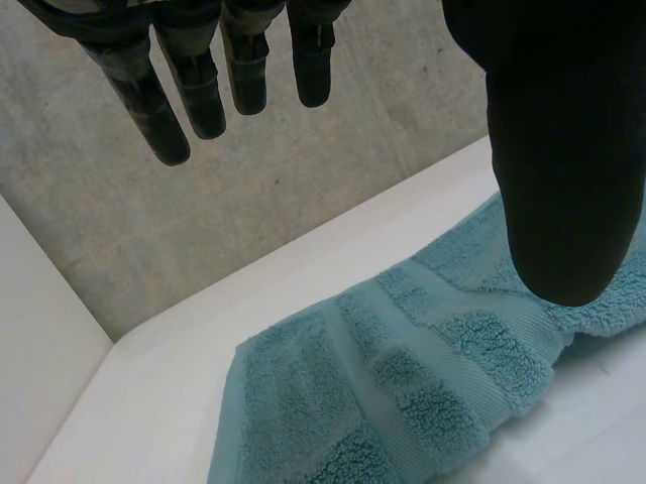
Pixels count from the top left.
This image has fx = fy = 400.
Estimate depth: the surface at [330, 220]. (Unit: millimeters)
It's 681 mm away.

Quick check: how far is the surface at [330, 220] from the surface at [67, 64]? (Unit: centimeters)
They're about 44.8 cm apart.

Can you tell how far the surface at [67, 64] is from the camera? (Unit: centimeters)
Looks like 55.2 cm.

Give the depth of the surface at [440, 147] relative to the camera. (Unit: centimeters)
69.8 cm from the camera.

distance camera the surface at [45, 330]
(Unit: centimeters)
The camera is 49.8 cm from the surface at [45, 330].

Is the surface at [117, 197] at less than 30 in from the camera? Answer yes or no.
Yes.

